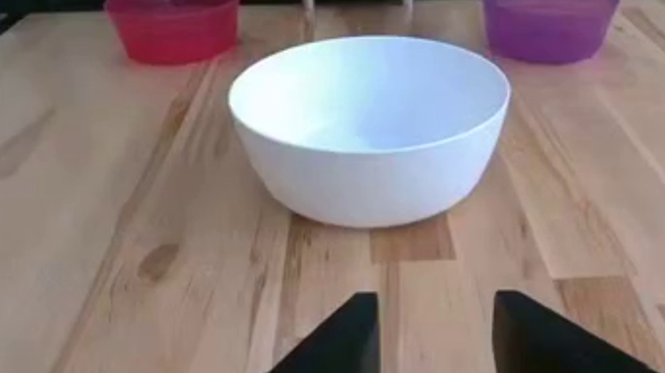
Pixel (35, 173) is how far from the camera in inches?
Approx. 16.9 inches.
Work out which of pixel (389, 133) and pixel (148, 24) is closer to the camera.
Pixel (389, 133).
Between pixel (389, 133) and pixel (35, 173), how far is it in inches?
Approx. 9.2 inches.
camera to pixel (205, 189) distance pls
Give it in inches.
Approx. 15.7 inches.
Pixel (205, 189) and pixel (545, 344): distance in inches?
Approx. 13.2 inches.
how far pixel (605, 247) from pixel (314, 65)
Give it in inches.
Approx. 8.5 inches.
